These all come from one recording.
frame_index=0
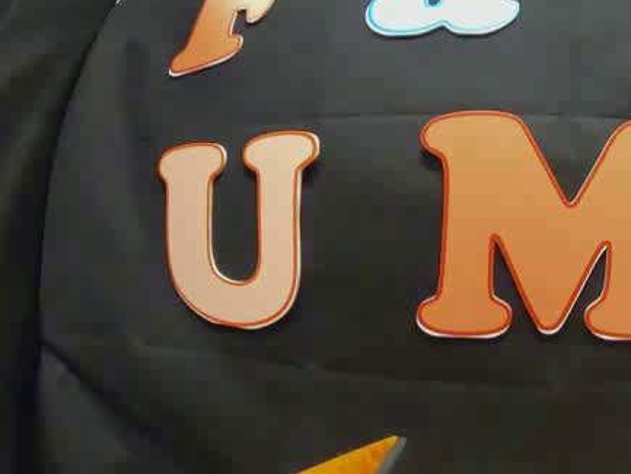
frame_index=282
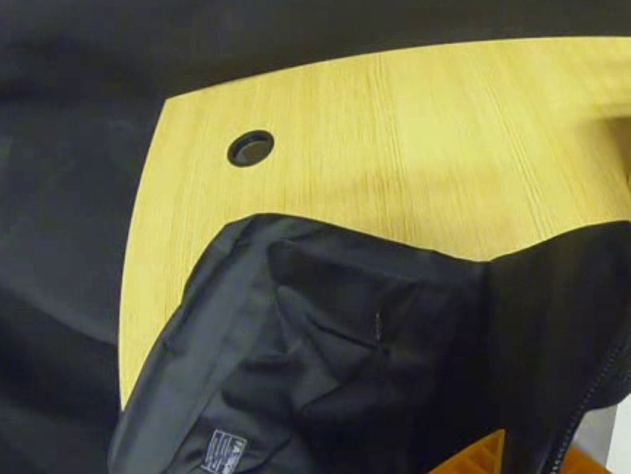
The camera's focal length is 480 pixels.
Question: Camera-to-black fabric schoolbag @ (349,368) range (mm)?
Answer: 342mm

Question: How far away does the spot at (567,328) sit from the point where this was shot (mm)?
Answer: 118mm

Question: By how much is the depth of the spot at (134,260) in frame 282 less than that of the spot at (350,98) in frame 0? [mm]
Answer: 124mm

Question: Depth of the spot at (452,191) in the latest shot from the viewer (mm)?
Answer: 449mm

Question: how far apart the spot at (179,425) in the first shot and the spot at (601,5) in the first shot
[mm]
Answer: 1049mm

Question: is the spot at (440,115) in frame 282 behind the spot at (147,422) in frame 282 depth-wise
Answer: yes

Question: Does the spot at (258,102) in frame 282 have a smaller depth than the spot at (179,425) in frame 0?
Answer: yes

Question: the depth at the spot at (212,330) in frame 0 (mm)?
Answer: 767mm

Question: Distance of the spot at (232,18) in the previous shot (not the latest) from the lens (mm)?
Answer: 769mm

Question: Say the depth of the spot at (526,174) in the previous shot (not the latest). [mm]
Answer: 529mm

